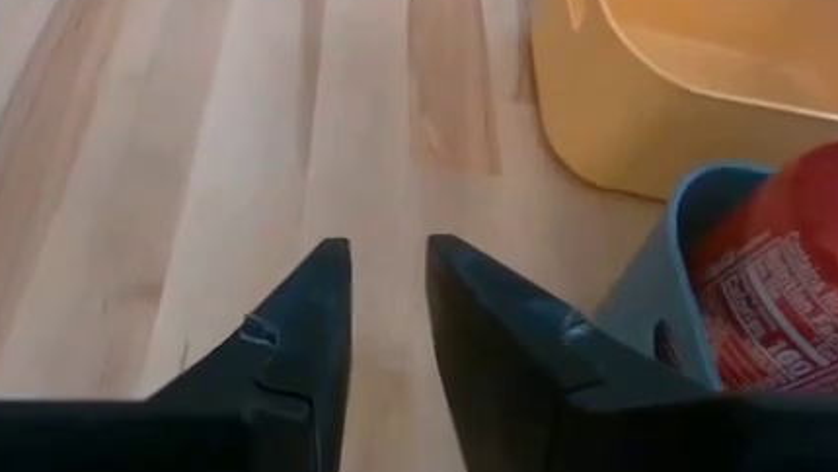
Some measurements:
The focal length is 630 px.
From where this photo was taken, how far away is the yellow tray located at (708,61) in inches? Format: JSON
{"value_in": 13.9}
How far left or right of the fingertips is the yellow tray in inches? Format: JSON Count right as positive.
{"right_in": 7.6}
